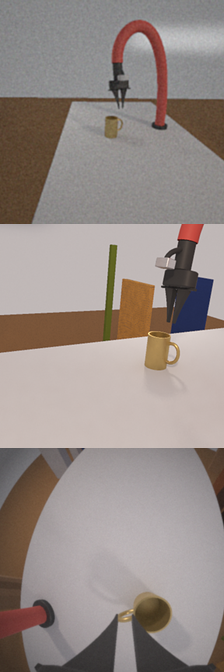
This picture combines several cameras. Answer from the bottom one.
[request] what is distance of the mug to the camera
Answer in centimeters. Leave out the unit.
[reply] 26.2
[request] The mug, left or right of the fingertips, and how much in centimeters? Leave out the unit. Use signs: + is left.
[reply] -5.9
